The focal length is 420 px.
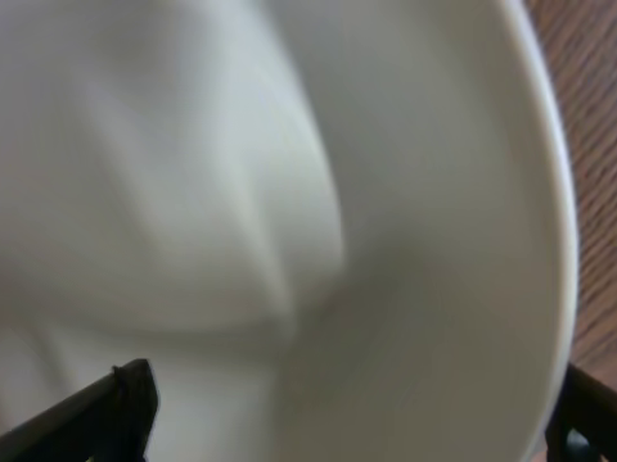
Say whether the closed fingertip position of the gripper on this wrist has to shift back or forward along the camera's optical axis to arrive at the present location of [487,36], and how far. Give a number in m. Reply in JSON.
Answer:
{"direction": "back", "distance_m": 0.017}

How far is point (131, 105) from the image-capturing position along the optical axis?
0.112 m

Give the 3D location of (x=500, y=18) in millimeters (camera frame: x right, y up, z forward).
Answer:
(39, 43, 81)

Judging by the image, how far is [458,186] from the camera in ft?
0.295

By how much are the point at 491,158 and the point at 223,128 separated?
0.065 m

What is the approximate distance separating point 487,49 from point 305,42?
0.126ft

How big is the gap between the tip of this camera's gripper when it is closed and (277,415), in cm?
6.2

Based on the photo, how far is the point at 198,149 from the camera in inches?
4.45

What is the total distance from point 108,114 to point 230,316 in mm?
68

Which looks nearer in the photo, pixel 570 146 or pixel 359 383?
pixel 570 146

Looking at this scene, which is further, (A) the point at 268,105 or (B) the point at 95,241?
(B) the point at 95,241

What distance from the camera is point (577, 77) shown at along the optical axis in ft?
0.274

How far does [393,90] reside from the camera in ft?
0.292

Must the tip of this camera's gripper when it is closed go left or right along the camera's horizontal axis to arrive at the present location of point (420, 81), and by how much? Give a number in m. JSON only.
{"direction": "right", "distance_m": 0.017}

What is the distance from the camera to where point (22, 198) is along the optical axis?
0.136 m

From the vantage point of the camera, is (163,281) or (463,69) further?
(163,281)

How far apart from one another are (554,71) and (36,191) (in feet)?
0.479

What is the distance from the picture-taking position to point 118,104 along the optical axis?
4.43 inches

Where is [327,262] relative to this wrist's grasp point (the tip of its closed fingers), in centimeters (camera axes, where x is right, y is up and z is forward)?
(-0.1, 2.6, 2.1)

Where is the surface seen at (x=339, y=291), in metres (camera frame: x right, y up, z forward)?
(0.009, -0.017, 0.118)

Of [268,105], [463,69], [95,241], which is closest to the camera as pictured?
[463,69]

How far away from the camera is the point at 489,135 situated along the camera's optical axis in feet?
0.273

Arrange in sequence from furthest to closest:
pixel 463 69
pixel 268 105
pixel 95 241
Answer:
1. pixel 95 241
2. pixel 268 105
3. pixel 463 69

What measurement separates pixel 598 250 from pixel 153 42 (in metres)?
0.120

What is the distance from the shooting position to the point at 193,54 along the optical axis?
0.102 m

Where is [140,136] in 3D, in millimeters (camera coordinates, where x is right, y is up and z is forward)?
(-45, 25, 115)

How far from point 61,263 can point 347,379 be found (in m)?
0.099
